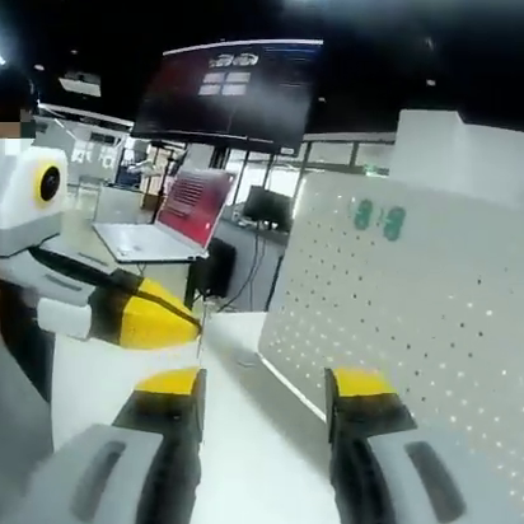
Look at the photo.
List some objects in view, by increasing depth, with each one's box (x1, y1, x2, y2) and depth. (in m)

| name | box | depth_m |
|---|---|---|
| large black monitor | [130, 39, 322, 155] | 0.631 |
| silver laptop | [93, 168, 234, 263] | 0.807 |
| black computer monitor | [242, 186, 291, 231] | 2.903 |

